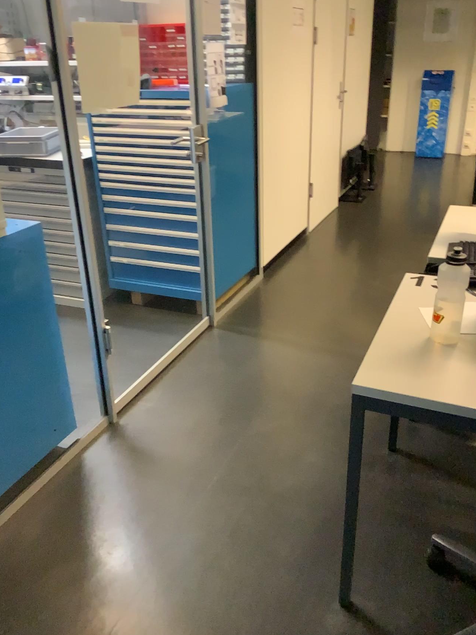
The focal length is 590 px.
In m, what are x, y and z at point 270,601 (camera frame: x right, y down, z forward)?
(0.09, 0.81, 1.70)

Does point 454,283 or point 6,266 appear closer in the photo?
point 454,283

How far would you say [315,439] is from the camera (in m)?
2.41

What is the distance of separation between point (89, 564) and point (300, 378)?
134cm

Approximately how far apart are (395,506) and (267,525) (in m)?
0.45

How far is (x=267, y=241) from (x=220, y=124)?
3.75ft

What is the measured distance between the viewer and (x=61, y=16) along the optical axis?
6.46ft

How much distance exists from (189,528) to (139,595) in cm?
29

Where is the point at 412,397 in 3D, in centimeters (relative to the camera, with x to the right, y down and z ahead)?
(40, 18, 134)

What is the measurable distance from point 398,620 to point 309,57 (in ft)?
13.2

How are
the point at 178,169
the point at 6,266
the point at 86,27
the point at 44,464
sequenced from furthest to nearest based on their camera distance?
the point at 178,169 > the point at 44,464 > the point at 86,27 > the point at 6,266

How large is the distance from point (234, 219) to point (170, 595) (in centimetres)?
241

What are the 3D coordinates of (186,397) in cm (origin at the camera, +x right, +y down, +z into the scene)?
(-23, 37, 271)

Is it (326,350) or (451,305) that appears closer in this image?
(451,305)

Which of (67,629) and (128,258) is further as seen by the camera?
(128,258)

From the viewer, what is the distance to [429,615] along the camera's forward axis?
5.36ft

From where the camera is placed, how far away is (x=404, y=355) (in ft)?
4.89

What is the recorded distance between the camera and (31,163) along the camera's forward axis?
3.43 m

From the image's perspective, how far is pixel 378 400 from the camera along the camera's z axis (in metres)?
1.37

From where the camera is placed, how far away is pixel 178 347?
306 cm

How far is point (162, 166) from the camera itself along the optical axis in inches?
128

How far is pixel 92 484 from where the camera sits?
2182 millimetres

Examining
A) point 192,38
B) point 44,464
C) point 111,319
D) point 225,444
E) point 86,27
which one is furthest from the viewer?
point 111,319
